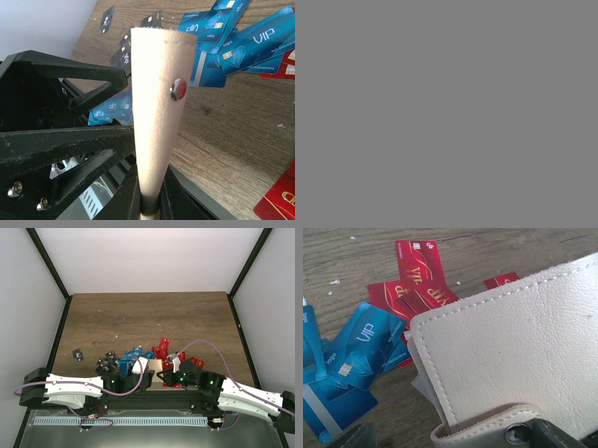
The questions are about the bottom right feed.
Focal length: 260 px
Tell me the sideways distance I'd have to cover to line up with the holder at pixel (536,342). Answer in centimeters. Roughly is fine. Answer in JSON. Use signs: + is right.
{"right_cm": 3}
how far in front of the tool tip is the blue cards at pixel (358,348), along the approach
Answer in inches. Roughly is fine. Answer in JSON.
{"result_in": 6}
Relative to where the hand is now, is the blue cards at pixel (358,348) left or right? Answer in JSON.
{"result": "left"}
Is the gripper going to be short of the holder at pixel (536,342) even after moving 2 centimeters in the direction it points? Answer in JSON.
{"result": false}
